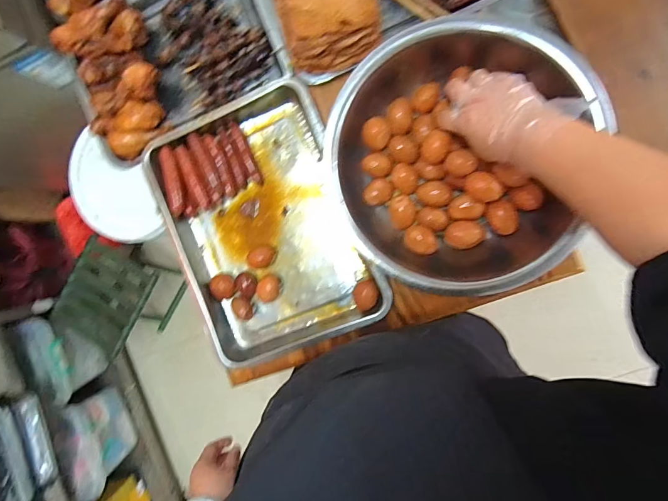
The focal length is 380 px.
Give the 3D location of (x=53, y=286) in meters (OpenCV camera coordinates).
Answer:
(-0.929, 0.117, 1.212)

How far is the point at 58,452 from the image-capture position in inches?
42.87

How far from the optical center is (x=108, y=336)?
132.9 cm

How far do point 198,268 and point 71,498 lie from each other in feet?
3.258

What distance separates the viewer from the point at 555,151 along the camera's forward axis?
0.388 metres

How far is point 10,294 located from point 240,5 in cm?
110.8

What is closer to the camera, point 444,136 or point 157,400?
point 444,136

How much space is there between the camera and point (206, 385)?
149.6 cm

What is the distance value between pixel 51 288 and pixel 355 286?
1140 millimetres

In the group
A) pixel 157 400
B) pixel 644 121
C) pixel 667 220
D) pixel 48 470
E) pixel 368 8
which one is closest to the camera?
pixel 667 220

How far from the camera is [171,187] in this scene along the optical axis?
59.7 centimetres

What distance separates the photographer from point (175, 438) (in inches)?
57.54

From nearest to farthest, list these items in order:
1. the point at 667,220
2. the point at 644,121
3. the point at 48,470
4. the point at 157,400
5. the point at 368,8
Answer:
1. the point at 667,220
2. the point at 368,8
3. the point at 644,121
4. the point at 48,470
5. the point at 157,400

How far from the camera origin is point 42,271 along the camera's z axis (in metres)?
1.190

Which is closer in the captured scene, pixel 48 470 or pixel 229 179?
pixel 229 179

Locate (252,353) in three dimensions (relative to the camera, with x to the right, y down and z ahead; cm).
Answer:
(-13.8, 17.2, 63.7)

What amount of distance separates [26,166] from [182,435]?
3.572 feet

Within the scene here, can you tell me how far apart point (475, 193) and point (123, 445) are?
4.558 ft

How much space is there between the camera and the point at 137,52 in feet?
1.999

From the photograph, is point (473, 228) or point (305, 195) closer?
point (473, 228)

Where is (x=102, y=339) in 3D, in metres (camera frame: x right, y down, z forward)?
(-0.822, 0.314, 1.320)

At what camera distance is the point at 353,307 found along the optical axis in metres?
0.613

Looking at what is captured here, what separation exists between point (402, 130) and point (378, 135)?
0.040 meters
